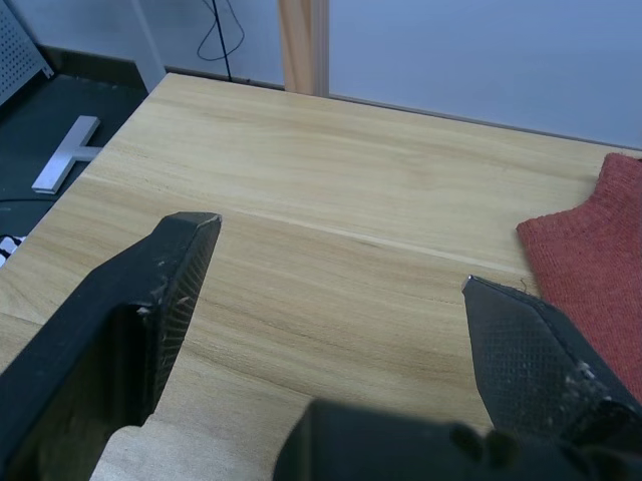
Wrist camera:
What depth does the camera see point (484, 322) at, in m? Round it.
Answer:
0.09
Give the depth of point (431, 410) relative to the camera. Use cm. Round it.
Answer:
13
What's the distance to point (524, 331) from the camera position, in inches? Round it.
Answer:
3
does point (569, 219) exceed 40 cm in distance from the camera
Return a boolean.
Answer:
false
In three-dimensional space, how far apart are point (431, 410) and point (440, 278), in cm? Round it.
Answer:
5
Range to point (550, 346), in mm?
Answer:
69
